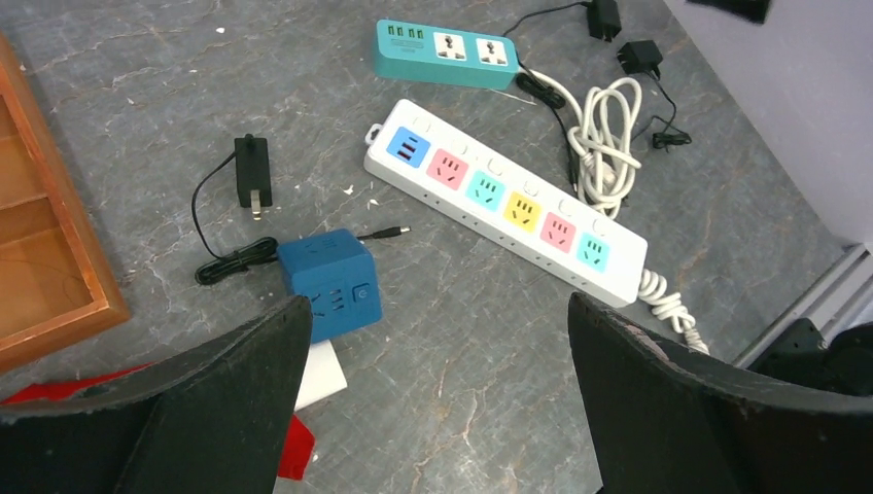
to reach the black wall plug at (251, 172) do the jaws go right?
Nope
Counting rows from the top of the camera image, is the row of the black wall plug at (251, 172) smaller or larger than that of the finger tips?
The row number is smaller for the black wall plug at (251, 172).
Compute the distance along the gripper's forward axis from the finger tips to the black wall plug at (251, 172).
19.5 cm more.
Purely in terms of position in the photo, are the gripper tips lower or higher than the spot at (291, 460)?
In the photo, the gripper tips appear higher than the spot at (291, 460).
